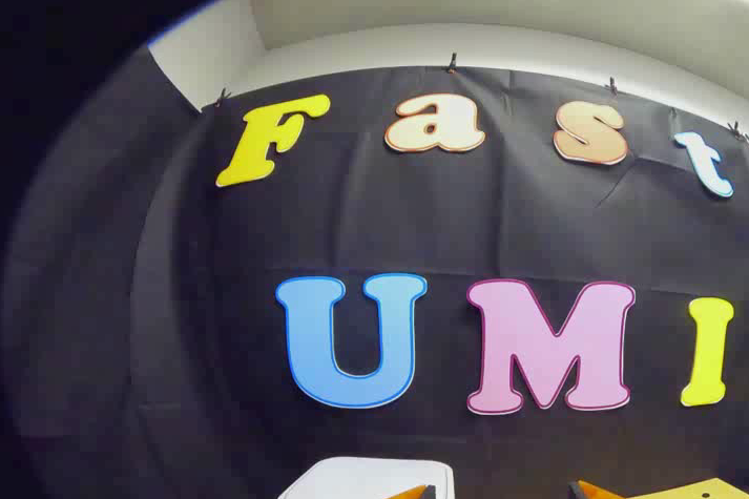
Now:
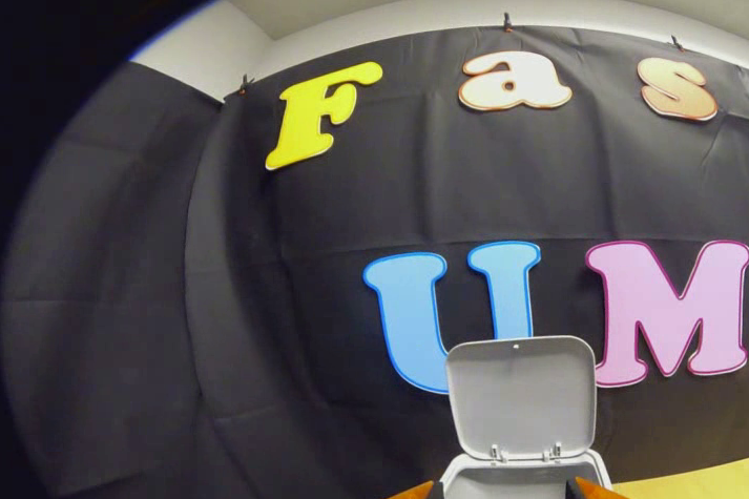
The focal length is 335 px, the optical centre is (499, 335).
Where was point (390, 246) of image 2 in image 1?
[301, 268]
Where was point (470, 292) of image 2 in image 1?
[363, 316]
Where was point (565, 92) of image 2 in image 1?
[479, 137]
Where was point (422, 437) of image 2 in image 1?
[313, 446]
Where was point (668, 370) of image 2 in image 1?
[545, 402]
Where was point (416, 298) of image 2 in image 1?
[316, 318]
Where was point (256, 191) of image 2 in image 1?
[204, 204]
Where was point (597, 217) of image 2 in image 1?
[482, 256]
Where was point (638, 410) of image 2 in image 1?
[518, 438]
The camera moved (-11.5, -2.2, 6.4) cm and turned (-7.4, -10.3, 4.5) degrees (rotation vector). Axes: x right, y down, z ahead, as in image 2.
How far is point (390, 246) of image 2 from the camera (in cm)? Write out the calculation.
In image 1: (301, 268)
Lens distortion: too large to triangulate
Depth ~ 59.9 cm
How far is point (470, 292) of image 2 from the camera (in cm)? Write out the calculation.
In image 1: (363, 316)
Lens distortion: too large to triangulate
Depth ~ 61.4 cm
